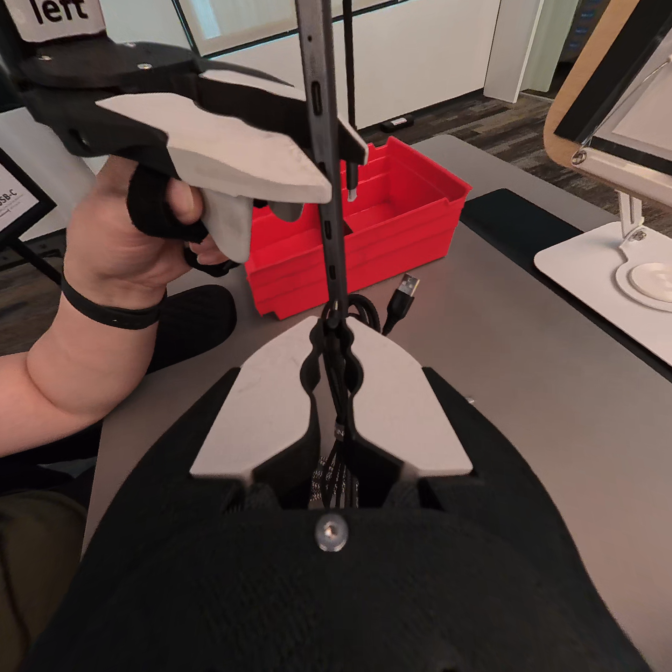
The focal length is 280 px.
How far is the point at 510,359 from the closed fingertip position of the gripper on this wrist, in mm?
256

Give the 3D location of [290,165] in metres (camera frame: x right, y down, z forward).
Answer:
(-0.016, -0.058, 0.096)

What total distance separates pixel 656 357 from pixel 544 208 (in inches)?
11.01

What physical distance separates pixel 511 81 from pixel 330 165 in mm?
3582

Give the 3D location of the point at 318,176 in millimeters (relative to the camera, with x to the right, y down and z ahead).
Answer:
(-6, -55, 97)

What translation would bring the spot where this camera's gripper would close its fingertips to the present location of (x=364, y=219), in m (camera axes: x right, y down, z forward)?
(0.052, -0.201, 0.361)

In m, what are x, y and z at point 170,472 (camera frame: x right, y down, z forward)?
(-0.038, 0.031, 0.064)

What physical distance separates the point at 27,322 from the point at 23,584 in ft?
7.003

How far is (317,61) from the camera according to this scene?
0.082 m

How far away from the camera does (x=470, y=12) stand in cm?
230.1

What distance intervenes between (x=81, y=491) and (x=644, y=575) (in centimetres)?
63.0

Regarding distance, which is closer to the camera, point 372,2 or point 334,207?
point 334,207

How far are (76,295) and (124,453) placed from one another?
20.5cm

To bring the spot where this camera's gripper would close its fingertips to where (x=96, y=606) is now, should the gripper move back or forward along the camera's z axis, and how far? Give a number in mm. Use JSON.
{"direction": "back", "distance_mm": 100}

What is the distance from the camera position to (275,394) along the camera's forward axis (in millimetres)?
85

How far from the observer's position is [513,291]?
1.190ft

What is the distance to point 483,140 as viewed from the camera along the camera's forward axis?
2.212 meters

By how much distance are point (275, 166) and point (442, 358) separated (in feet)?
0.927

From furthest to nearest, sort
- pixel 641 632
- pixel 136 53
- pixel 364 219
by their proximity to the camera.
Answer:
pixel 364 219, pixel 641 632, pixel 136 53

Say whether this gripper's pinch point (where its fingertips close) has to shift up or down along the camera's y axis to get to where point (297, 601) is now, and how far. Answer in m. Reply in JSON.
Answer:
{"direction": "down", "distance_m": 0.047}

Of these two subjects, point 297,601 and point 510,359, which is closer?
point 297,601

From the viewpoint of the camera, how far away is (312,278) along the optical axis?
0.351m

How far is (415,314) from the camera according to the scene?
367mm

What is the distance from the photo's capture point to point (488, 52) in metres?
2.542

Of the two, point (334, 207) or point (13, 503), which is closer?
point (334, 207)

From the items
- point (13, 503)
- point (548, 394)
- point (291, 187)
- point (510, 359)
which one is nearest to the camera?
point (291, 187)

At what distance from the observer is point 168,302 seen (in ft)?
1.428
